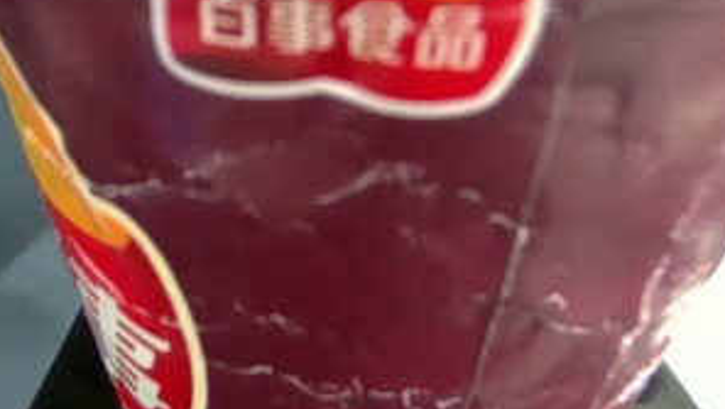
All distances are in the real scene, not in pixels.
Going straight from the spot at 47,79 to the spot at 126,304 covers 1.8cm.
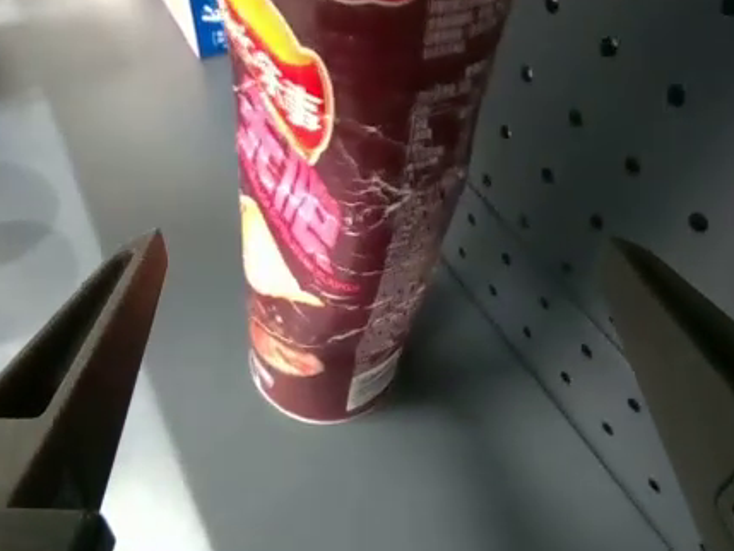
Going straight from the spot at 281,28 to the spot at 623,510 covers 21.6cm.
